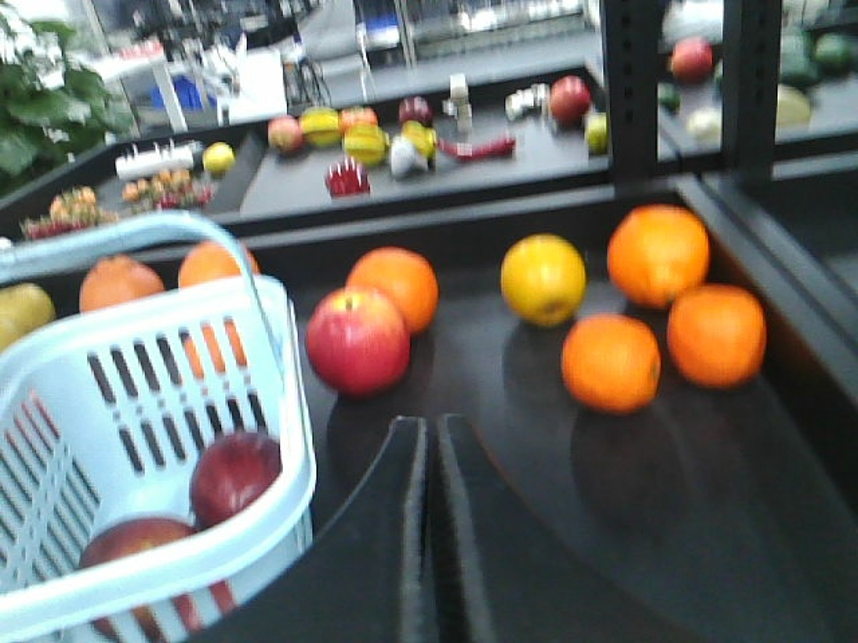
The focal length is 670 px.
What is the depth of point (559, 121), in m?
1.269
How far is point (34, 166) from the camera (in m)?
2.197
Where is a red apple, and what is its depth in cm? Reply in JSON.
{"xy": [358, 340], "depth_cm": 56.8}
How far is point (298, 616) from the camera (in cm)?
6.2
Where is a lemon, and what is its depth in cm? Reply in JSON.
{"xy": [543, 273], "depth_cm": 62.8}
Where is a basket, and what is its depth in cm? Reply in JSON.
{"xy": [109, 415], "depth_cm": 50.4}
